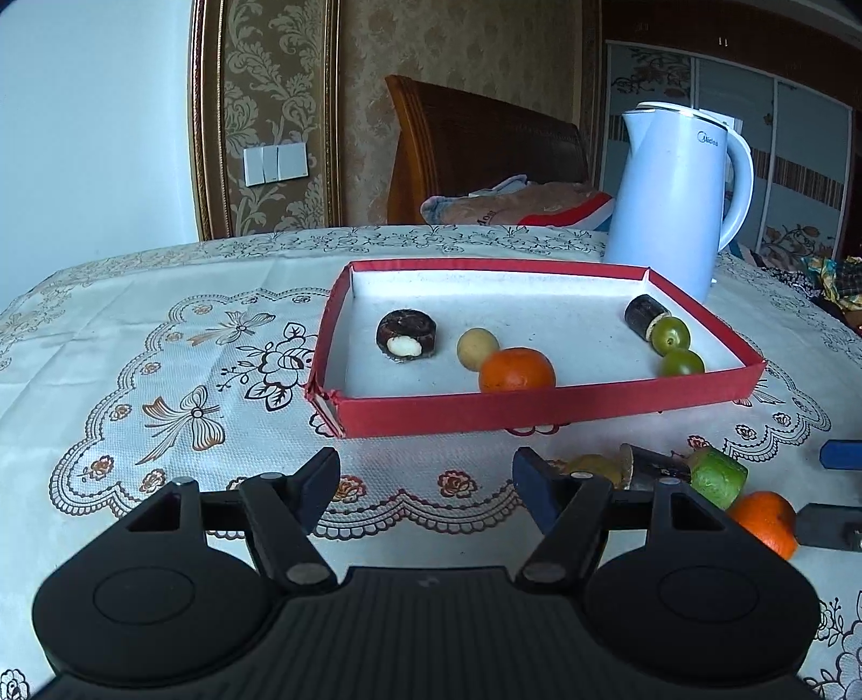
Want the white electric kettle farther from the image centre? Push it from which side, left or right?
left
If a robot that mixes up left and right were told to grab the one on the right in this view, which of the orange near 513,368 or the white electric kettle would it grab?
the orange
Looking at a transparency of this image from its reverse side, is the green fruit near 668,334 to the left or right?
left
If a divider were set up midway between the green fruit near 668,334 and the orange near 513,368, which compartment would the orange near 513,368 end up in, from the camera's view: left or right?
left
